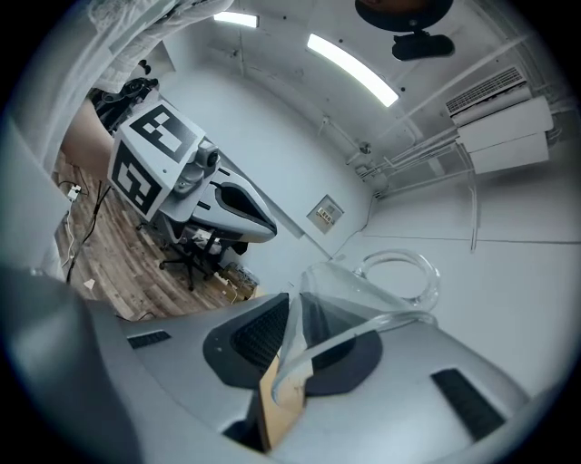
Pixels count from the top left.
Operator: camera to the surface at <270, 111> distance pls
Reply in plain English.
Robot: In this image, the depth of the surface at <270, 111> is roughly 76.4 in.
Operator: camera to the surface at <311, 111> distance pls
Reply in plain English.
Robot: In this image, the depth of the surface at <311, 111> is roughly 74.5 in.
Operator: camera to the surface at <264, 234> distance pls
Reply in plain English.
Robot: In this image, the depth of the surface at <264, 234> is roughly 6.6 in.
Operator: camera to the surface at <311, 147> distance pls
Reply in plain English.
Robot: In this image, the depth of the surface at <311, 147> is roughly 83.0 in.
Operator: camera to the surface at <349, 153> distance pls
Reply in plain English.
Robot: In this image, the depth of the surface at <349, 153> is roughly 84.0 in.
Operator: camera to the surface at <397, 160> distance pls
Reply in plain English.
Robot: In this image, the depth of the surface at <397, 160> is roughly 61.1 in.
